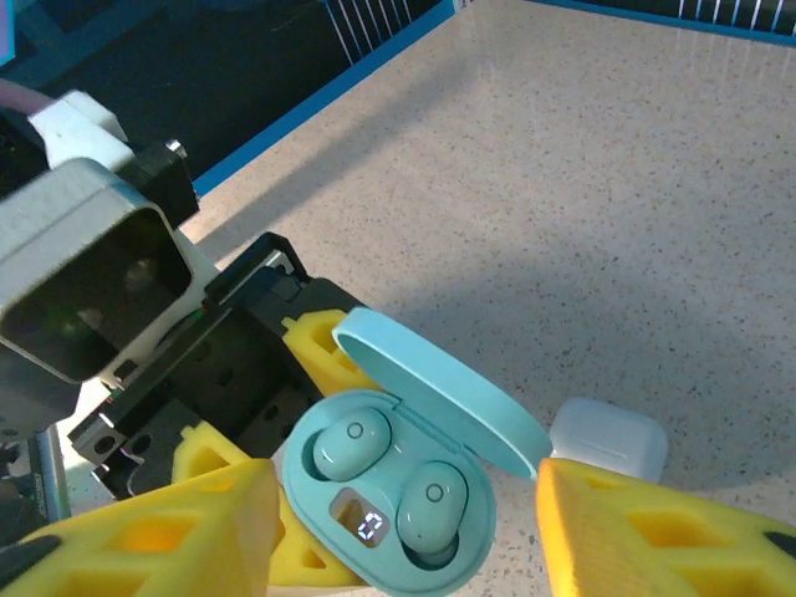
Q1. Compared with the lit display, is the white case located at (607, 438) closer to the camera or farther from it?
A1. farther

Q2. Which side of the image would the white case located at (607, 438) move toward on its way to the lit display, the left or the right?
A2. left

Q3. In the image, which vertical direction moves the gripper away from the lit display?
A3. up

